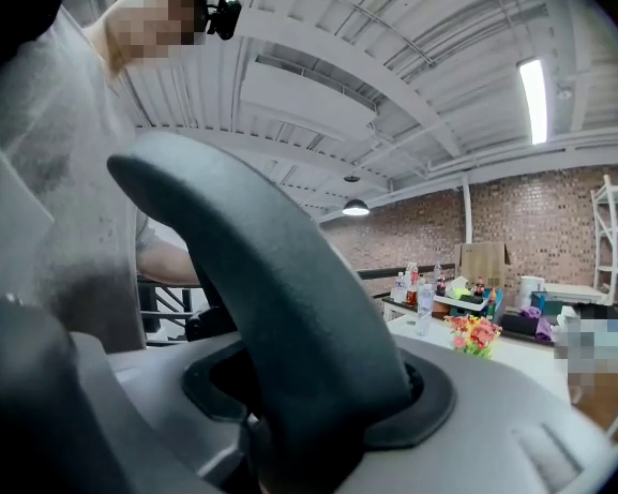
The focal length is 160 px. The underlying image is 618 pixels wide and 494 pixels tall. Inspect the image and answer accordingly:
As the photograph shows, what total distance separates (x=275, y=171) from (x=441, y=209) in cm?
380.4

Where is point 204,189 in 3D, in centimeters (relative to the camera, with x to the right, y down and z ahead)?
(-5.9, -3.3, 8.0)

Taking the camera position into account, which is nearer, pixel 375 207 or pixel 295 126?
pixel 295 126

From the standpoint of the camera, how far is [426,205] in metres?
2.903

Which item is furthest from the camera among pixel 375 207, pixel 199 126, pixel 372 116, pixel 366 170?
pixel 375 207

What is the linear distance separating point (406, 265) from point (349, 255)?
6.857 ft

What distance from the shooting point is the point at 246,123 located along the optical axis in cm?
209.6

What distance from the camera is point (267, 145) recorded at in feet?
8.227

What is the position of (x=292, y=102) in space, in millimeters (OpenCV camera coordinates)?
(-192, -1566, 1426)

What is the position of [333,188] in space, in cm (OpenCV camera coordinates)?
(72.7, -177.4, 467.9)

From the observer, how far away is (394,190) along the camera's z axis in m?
3.731

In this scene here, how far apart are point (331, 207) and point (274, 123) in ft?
13.544

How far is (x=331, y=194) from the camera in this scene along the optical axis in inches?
205.73

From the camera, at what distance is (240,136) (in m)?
2.317

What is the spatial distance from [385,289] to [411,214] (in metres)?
1.980

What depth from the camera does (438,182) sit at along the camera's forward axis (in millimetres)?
2517

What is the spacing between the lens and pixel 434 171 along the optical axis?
236.7 cm

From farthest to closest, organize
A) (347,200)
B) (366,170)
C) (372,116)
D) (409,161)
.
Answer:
(347,200) > (366,170) > (409,161) > (372,116)

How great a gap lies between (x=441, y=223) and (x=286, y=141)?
3304mm

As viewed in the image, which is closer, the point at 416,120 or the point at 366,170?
the point at 416,120

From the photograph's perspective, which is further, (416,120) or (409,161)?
(409,161)

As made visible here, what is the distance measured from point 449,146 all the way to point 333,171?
6.807 feet

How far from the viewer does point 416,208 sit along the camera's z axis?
3.145 meters
